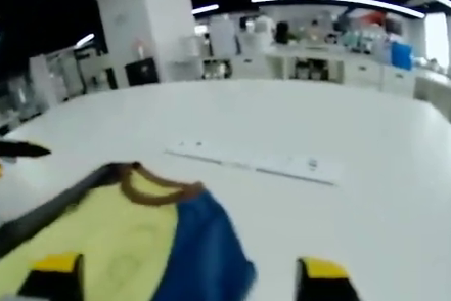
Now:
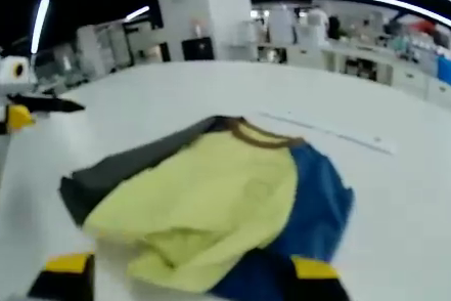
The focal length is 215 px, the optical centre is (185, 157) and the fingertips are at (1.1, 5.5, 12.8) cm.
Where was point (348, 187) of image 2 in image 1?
[246, 261]
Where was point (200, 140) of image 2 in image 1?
[87, 198]
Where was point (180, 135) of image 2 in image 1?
[68, 193]
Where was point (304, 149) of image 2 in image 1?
[196, 204]
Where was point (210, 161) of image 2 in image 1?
[84, 228]
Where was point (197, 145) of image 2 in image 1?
[81, 206]
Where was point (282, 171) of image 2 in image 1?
[157, 241]
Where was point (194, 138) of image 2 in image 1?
[82, 196]
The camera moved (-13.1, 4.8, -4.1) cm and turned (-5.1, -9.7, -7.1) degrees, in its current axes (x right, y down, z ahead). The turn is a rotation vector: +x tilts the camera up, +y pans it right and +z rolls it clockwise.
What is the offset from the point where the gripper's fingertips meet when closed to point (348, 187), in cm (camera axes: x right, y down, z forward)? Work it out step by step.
In image 1: (246, 261)
Lens distortion: too large to triangulate
Depth by eye ≈ 21.1 cm
Right of the camera ≈ 20.3 cm
Down from the camera ≈ 3.8 cm
From the fingertips = (right, down, depth) - fingertips = (20.3, 3.8, 21.1) - (1.1, 5.5, 12.8) = (19.2, -1.7, 8.3) cm
If I closed now, would that point be between the fingertips? no
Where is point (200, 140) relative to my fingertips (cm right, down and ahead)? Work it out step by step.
In image 1: (87, 198)
Lens distortion: too large to triangulate
Depth by eye ≈ 37.5 cm
Right of the camera = (x - centre x) × depth / focal length = (200 - 185) × 37.5 / 215 = 2.6 cm
Down from the camera = (y - centre y) × depth / focal length = (140 - 157) × 37.5 / 215 = -3.0 cm
From the fingertips = (right, down, depth) - fingertips = (2.6, -3.0, 37.5) - (1.1, 5.5, 12.8) = (1.5, -8.5, 24.7) cm
If I closed now, would that point be between the fingertips? no
